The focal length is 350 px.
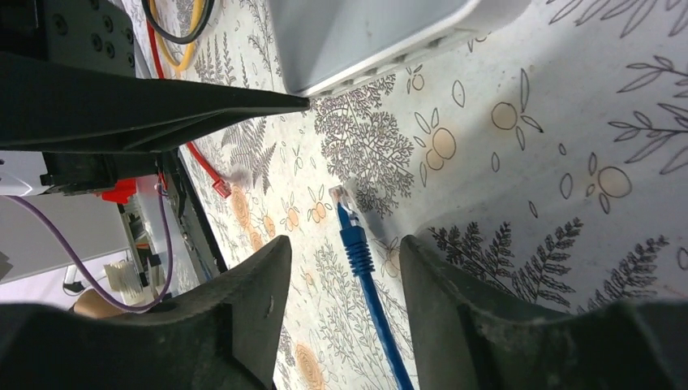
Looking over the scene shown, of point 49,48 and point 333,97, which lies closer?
point 49,48

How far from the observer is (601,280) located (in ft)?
0.31

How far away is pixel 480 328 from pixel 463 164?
2.79 inches

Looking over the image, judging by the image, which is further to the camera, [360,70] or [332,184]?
[332,184]

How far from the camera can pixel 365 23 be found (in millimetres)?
115

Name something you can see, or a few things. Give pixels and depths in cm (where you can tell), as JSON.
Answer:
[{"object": "switch", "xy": [366, 41], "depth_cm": 11.7}, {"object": "blue cable", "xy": [367, 288]}, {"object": "plug", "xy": [342, 197], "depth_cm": 17.4}]

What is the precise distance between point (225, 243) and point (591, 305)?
0.34 m

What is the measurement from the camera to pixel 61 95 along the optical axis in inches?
3.49

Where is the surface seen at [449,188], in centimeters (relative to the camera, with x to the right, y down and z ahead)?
(3.7, -0.4, 12.8)

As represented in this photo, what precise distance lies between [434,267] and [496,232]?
0.03 meters

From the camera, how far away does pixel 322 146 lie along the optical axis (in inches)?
7.35

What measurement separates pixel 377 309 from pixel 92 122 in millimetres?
124

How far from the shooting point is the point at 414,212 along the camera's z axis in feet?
0.47

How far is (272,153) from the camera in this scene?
0.774 feet

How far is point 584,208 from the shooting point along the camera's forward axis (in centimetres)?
9.4

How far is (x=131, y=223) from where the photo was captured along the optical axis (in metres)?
2.30

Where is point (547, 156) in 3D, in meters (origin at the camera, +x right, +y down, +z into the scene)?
(0.057, -0.012, 0.099)

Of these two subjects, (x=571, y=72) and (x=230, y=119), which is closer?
(x=571, y=72)
